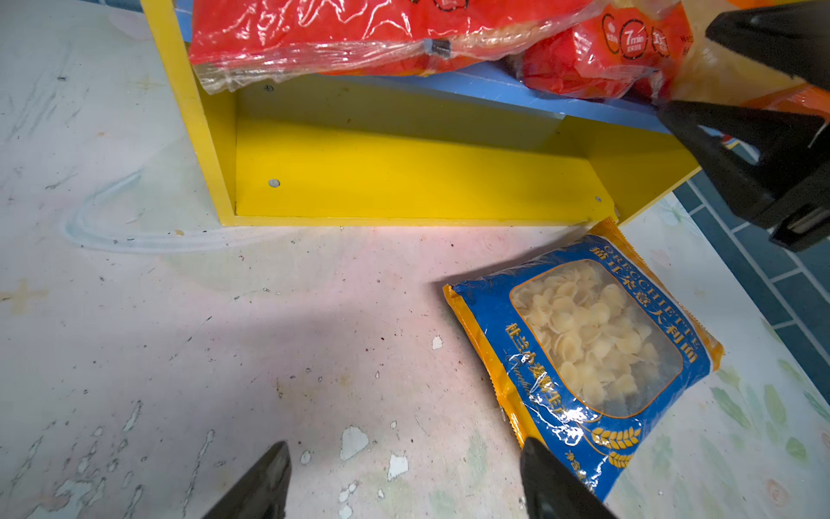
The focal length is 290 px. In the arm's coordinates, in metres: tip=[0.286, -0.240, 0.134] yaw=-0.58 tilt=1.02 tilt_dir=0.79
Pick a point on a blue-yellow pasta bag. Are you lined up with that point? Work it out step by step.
Blue-yellow pasta bag: at (596, 350)
Where the gripper would land if lowered vertically: (342, 458)
Gap right in the image ≈ 0.197 m
Gap up in the image ≈ 0.072 m
Image right, in the arm's axes = (cos(yaw), sin(yaw)) = (cos(-0.58), sin(-0.58)) = (0.836, -0.548)
Image up, in the arm's axes = (-sin(yaw), cos(yaw)) = (0.548, 0.836)
Move = gap right * image right + gap up * image up = 0.197 * (0.836, -0.548) + 0.072 * (0.548, 0.836) = (0.204, -0.048) m
Goal = tip + move = (0.286, -0.240) + (0.204, -0.048) = (0.490, -0.288) m
Length of the move = sqrt(0.204^2 + (-0.048)^2) = 0.210 m
Lined up (within 0.02 m)? 0.210 >= 0.02, so no
